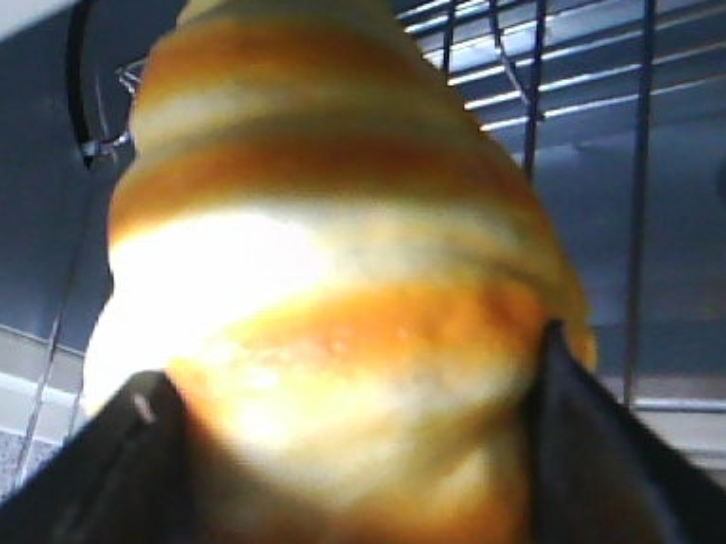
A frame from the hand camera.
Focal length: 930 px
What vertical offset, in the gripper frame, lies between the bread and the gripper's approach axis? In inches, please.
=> 1.0 in up
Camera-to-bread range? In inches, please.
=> 3.9 in
